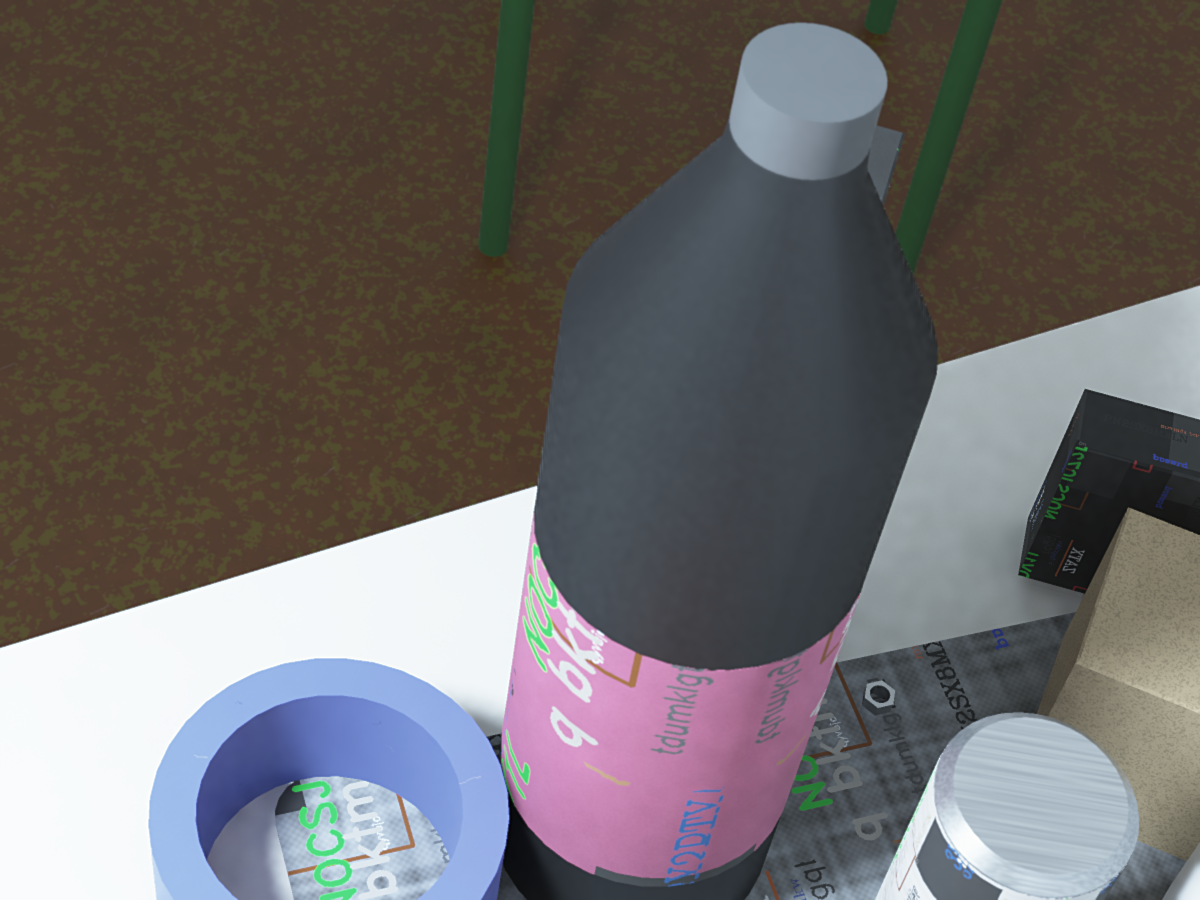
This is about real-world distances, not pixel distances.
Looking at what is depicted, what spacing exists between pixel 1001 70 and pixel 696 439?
1868 millimetres

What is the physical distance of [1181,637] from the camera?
0.652 metres

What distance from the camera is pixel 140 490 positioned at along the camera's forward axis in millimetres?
1794

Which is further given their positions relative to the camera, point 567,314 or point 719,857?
point 719,857

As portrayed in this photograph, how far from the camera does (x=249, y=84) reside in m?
2.113

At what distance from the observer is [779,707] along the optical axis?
0.557m

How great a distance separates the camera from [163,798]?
612 mm

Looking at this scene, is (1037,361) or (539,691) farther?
(1037,361)

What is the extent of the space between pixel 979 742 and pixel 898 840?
0.465ft

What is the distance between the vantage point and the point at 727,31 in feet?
7.356

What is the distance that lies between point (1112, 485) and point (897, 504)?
8.8 cm

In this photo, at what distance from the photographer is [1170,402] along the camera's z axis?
817 millimetres

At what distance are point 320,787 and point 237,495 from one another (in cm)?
114.9

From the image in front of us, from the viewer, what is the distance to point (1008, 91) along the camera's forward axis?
2.232 metres

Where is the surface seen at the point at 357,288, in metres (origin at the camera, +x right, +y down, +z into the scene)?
(-0.221, -0.147, 1.961)

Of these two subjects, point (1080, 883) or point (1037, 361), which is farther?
point (1037, 361)

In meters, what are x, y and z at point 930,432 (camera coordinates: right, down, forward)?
(0.122, -0.006, 0.794)
